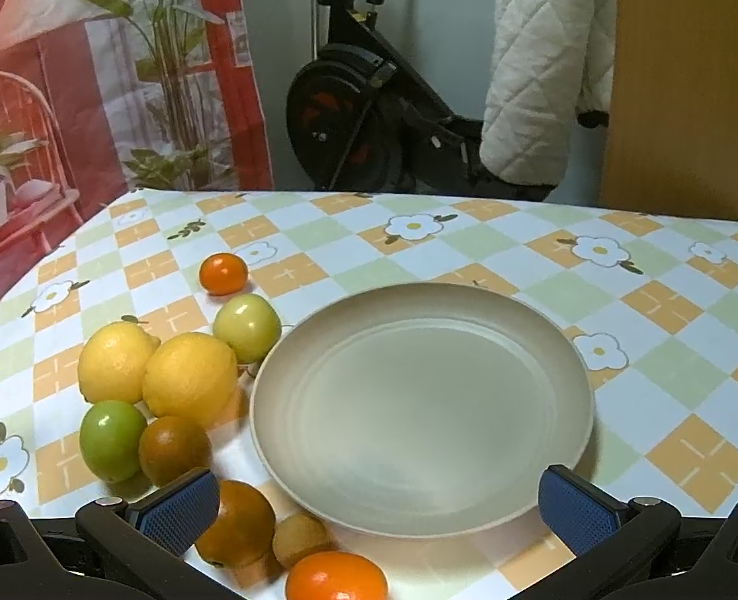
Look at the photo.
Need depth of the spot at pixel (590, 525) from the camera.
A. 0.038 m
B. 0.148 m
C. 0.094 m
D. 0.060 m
C.
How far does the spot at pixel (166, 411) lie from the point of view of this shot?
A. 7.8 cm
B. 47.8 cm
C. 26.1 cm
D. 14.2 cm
C.
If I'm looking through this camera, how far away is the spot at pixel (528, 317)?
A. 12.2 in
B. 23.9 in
A.
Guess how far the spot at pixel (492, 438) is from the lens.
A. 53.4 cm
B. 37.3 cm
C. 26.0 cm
C.
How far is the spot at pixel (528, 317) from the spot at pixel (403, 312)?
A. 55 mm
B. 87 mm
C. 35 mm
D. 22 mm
B.
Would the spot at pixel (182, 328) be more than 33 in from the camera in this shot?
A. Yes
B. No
B.
